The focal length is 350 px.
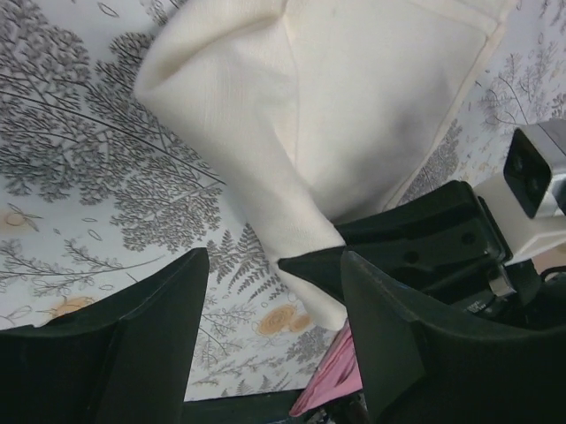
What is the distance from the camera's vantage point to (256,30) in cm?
14.8

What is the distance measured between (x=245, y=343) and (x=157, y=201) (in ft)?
0.606

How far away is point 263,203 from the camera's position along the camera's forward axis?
0.636 feet

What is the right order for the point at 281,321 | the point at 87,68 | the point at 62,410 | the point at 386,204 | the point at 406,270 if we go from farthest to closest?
the point at 281,321 > the point at 386,204 > the point at 406,270 > the point at 87,68 > the point at 62,410

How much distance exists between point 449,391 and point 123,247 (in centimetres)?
16.5

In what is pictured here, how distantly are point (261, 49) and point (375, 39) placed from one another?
7.4 centimetres

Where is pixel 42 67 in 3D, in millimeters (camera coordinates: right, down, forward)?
(-81, -52, 120)

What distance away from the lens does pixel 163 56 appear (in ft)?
0.427

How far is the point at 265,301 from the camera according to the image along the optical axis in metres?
0.287

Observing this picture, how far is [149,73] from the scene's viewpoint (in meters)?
0.130

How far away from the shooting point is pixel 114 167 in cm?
15.4

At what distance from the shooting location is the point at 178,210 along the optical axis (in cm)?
18.6

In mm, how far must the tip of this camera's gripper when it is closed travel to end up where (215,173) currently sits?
61

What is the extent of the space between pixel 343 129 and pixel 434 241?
0.087 meters

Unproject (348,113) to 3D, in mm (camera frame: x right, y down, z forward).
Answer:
(43, -60, 205)

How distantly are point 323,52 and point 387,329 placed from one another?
139 millimetres

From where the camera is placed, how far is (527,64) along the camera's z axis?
27.4 cm

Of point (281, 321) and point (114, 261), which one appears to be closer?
point (114, 261)

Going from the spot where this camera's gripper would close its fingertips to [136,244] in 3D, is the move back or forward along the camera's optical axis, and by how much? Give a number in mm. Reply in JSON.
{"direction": "forward", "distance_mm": 36}

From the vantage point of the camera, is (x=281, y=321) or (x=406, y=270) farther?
(x=281, y=321)

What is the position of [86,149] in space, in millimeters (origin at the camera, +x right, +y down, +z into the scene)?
(-79, -27, 143)

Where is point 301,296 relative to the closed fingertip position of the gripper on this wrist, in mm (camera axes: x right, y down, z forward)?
(19, 40, 98)

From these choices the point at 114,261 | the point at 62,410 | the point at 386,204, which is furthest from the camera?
the point at 386,204

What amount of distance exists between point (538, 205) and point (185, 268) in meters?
0.187

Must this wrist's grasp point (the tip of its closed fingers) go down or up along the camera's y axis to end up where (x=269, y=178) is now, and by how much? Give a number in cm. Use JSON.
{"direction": "up", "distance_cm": 3.7}

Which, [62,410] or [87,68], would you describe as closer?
[62,410]

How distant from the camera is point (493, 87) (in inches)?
10.58
